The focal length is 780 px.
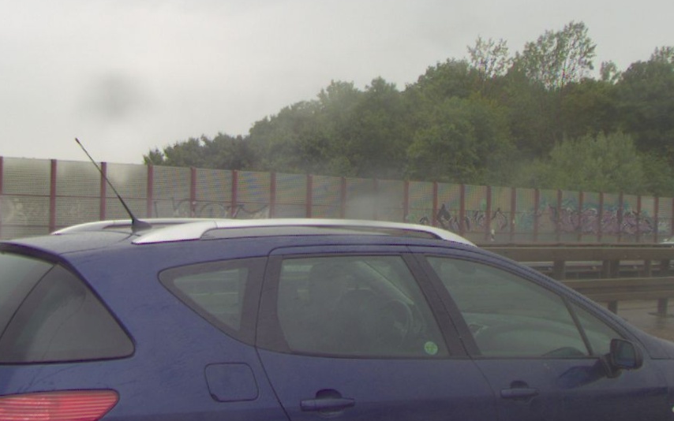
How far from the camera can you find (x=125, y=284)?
2339mm

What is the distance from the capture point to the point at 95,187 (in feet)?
94.6

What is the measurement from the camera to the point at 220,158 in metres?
64.4

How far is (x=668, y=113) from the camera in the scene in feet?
236

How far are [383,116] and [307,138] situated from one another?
9150 mm

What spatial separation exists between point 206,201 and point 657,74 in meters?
53.5

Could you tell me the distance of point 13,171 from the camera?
26.9 metres

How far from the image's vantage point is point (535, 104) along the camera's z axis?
7465 cm

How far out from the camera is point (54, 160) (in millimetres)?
27771

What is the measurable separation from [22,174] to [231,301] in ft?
88.2

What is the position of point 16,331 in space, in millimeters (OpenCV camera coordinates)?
(-897, 330, 2074)

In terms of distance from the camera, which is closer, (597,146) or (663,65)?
(597,146)

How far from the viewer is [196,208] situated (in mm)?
31760

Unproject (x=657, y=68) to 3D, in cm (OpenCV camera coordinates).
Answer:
(2732, -1186, 7316)

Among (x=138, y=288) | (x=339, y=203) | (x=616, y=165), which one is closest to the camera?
(x=138, y=288)

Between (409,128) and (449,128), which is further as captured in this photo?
(409,128)

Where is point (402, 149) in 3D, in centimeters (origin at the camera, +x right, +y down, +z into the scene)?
(459, -427, 5810)

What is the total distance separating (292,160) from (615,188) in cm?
2420

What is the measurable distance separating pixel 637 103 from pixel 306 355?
244 feet

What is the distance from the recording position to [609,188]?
6033 cm

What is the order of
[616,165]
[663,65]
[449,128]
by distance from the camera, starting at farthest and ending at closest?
[663,65], [616,165], [449,128]

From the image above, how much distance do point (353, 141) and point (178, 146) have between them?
20538 millimetres
